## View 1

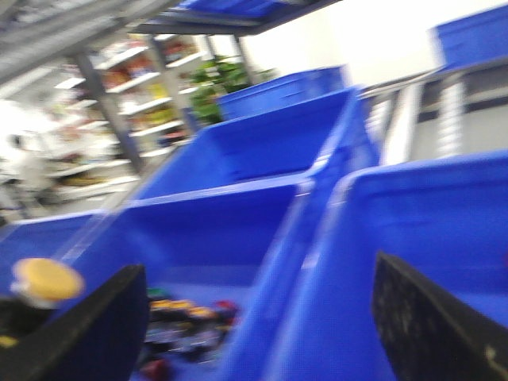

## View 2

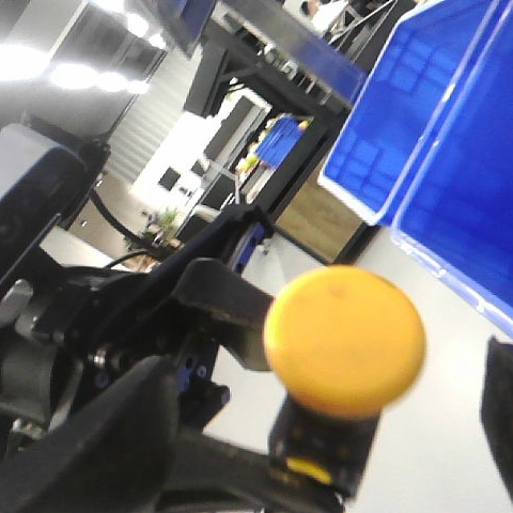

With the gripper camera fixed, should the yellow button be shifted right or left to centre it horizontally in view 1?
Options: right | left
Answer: right
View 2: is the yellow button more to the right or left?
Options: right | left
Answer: right
